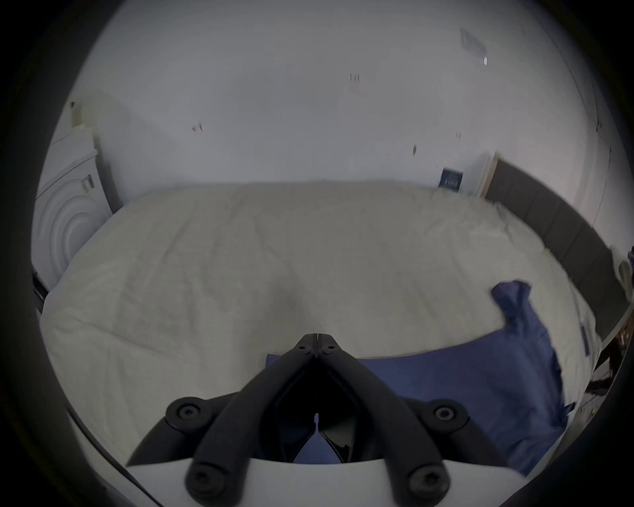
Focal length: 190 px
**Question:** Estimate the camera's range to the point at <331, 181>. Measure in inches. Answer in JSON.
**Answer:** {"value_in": 29.4}

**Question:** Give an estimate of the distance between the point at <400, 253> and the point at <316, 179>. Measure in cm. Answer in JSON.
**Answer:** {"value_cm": 54.4}

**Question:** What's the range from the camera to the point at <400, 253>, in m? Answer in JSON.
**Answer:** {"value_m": 0.383}

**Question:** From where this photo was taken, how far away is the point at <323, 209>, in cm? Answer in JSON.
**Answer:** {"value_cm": 52.1}

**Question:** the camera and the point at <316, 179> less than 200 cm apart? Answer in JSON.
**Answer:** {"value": true}

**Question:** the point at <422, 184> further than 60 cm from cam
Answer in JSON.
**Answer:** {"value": true}

